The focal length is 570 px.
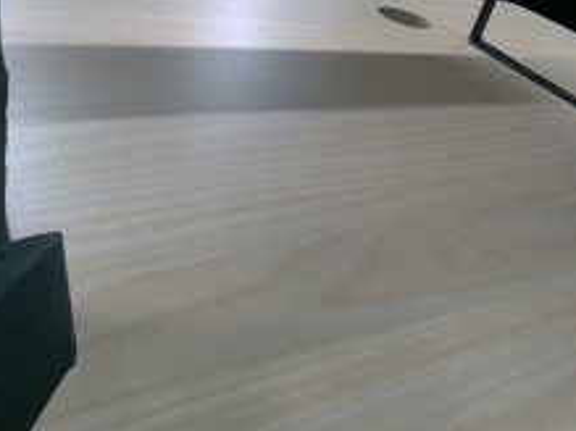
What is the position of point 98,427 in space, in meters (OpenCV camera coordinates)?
(-0.038, 0.043, 0.115)

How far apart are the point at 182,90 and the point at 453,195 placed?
0.12 metres

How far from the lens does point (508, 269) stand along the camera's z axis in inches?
7.47

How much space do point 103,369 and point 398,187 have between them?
13.1cm

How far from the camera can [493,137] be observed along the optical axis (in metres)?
0.28

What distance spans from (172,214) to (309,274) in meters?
0.05

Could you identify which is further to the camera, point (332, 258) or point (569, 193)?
point (569, 193)

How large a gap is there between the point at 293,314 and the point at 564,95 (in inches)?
11.01

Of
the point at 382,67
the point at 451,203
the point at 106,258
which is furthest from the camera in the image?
the point at 382,67

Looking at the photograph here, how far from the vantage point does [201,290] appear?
0.497 feet

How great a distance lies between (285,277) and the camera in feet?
0.54

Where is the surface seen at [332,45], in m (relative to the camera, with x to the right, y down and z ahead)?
(0.026, -0.100, 0.334)

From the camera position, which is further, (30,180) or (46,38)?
(46,38)

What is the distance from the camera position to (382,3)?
441mm

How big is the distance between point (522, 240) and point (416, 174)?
0.156ft

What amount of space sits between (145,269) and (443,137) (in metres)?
0.16

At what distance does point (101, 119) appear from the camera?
210 mm

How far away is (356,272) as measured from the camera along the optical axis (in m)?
0.17

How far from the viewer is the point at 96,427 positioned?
0.12 metres

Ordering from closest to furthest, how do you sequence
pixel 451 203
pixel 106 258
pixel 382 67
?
pixel 106 258 < pixel 451 203 < pixel 382 67

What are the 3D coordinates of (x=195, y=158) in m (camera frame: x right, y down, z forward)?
(-0.033, -0.020, 0.202)

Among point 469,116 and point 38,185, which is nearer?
point 38,185

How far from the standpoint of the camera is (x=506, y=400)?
14.4cm
